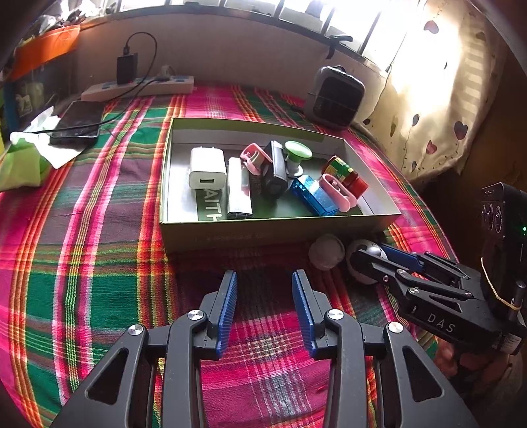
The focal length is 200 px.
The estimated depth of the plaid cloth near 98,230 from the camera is 12cm.
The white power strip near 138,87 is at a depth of 27cm.
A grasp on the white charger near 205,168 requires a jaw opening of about 3cm.
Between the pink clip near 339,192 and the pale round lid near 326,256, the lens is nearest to the pale round lid.
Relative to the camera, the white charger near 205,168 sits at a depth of 17cm.
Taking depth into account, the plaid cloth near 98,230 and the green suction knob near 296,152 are 21cm apart.
